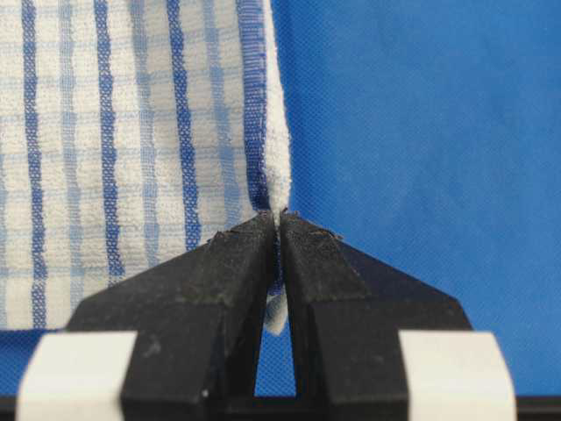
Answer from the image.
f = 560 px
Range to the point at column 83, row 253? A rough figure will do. I'd estimate 7 inches.
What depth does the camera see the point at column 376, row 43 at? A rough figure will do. Depth: 8 inches.
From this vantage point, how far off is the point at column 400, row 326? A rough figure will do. Around 3 inches.
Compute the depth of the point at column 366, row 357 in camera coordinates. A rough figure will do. Looks like 3 inches.
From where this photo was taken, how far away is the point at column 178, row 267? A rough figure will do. Somewhere near 4 inches.
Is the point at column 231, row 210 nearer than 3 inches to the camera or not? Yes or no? no
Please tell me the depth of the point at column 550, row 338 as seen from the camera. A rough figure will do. About 8 inches.
